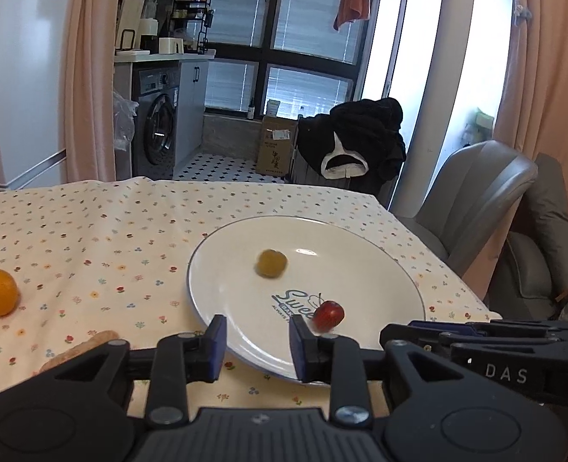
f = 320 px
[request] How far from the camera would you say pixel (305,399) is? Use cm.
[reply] It's 19.9 cm away.
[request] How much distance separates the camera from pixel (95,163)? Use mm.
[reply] Looks like 1040 mm.
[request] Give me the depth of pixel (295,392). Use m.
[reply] The camera is 0.204 m from pixel (295,392).
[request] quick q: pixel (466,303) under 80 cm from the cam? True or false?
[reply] true
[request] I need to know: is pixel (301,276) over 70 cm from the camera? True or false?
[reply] false
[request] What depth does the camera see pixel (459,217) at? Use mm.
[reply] The depth is 1037 mm.
